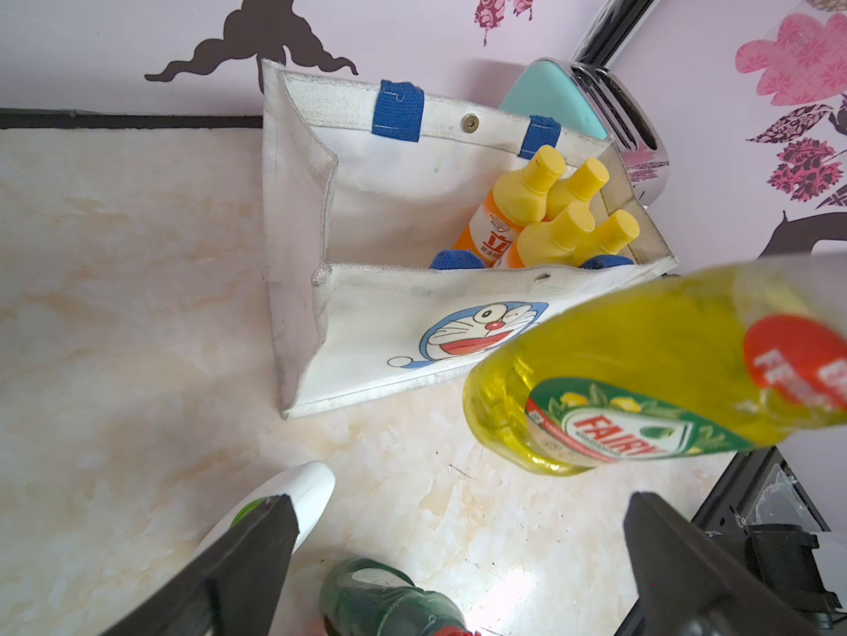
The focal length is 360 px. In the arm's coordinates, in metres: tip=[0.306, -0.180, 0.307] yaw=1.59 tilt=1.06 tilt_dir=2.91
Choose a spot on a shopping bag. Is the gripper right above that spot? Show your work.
Shopping bag: pixel (373, 349)
Spot straight below the gripper: (323, 536)
Error right in the image ≈ 0.001 m
Error up in the image ≈ 0.114 m
Image right, in the arm's axes = (cos(yaw), sin(yaw)) = (cos(1.59), sin(1.59)) = (-0.019, 1.000)
Image up, in the arm's axes = (-sin(yaw), cos(yaw)) = (-1.000, -0.019)
Move = error right · image right + error up · image up = 0.001 · (-0.019, 1.000) + 0.114 · (-1.000, -0.019) = (-0.114, -0.001) m
Goal = tip + move = (0.306, -0.180) + (-0.114, -0.001) = (0.192, -0.181) m
Distance to move = √((-0.114)² + (-0.001)²) = 0.114 m
Lined up (within 0.02 m)? 0.114 ≥ 0.02, so no
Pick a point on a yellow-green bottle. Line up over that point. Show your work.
Yellow-green bottle: pixel (637, 371)
Spot straight below the gripper: (323, 536)
Error right in the image ≈ 0.056 m
Error up in the image ≈ 0.040 m
Image right, in the arm's axes = (cos(yaw), sin(yaw)) = (cos(1.59), sin(1.59)) = (-0.019, 1.000)
Image up, in the arm's axes = (-sin(yaw), cos(yaw)) = (-1.000, -0.019)
Move = error right · image right + error up · image up = 0.056 · (-0.019, 1.000) + 0.040 · (-1.000, -0.019) = (-0.041, 0.055) m
Goal = tip + move = (0.306, -0.180) + (-0.041, 0.055) = (0.265, -0.125) m
Distance to move = √((-0.041)² + 0.055²) = 0.069 m
Lined up before moving (within 0.02 m)? 0.069 ≥ 0.02, so no
